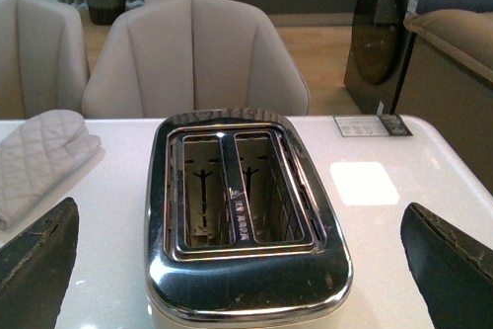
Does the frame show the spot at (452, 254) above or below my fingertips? The spot at (452, 254) appears below the fingertips in the frame.
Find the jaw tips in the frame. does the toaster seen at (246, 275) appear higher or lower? The toaster seen at (246, 275) is lower in the frame.
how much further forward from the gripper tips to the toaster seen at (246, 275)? The forward offset of the toaster seen at (246, 275) from the gripper's fingertips along the approach axis is 4.4 inches.
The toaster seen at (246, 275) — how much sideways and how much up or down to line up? To face the toaster seen at (246, 275) head-on, the hand should translate 0.8 inches to the right and 6.3 inches down.
